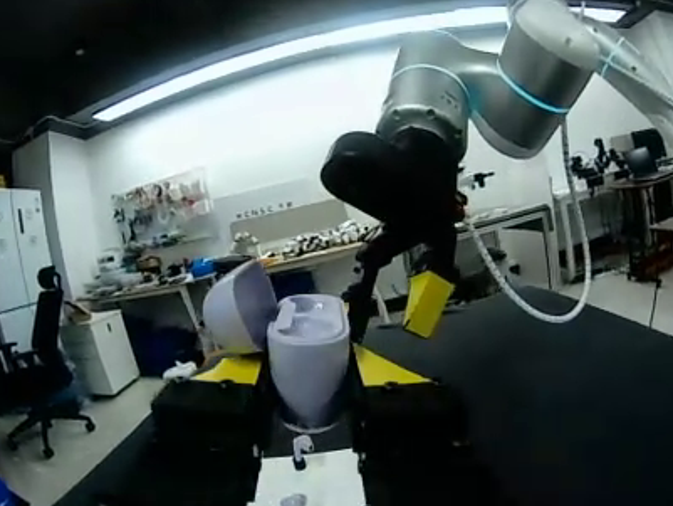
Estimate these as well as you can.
The image puts the surface at 252,56 at a depth of 261 cm.
The image puts the surface at 81,273 at a depth of 290 cm.
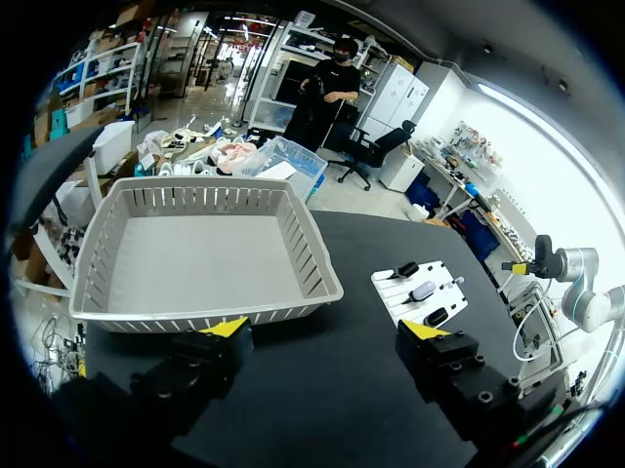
The image puts the case near 423,292 at a depth of 35 cm.
The image puts the surface at 325,80 at a depth of 134 cm.
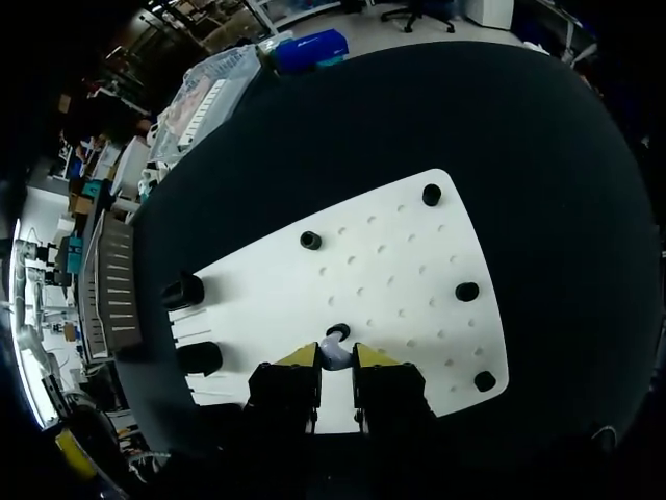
The image puts the small white earbud near 336,363 at a depth of 9 cm.
The image puts the black peg near 338,328 at a depth of 12 cm.
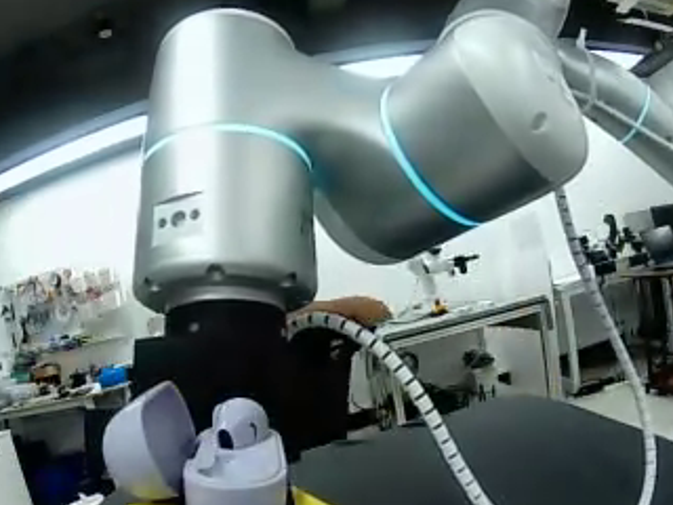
The image puts the surface at 13,192 at a depth of 310 cm.
The image puts the surface at 15,91 at a depth of 276 cm.
